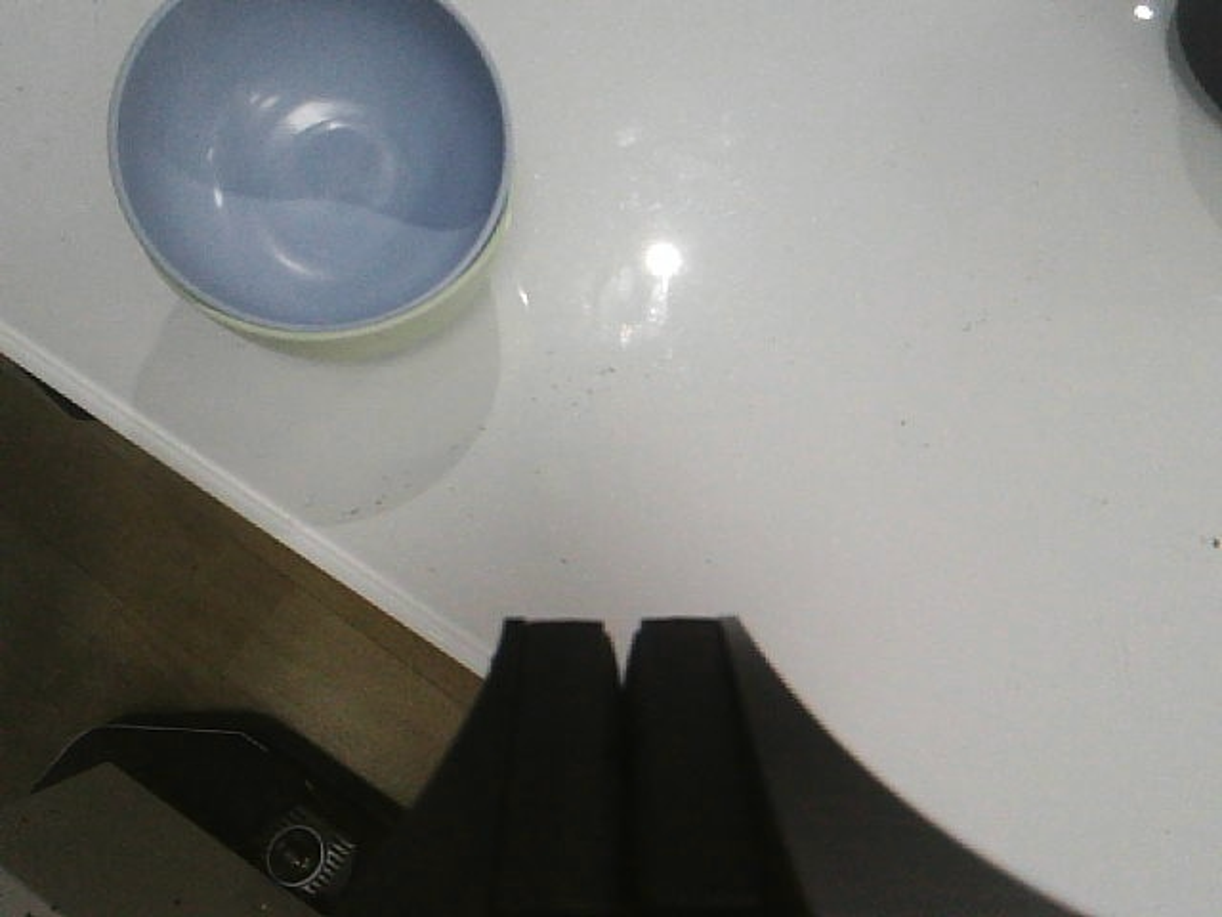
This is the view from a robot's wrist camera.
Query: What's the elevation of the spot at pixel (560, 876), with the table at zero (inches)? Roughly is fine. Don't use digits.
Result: Ten inches.
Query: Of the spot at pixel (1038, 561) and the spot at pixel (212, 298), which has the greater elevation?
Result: The spot at pixel (212, 298).
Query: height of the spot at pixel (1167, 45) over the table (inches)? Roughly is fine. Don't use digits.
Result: Zero inches.
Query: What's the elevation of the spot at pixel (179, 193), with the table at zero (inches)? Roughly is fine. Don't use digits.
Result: Two inches.
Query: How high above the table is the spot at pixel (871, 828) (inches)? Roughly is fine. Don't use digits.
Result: Ten inches.
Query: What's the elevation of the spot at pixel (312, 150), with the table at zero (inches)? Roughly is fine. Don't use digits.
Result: One inch.
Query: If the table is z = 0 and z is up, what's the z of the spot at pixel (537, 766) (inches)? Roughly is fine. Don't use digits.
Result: Ten inches.
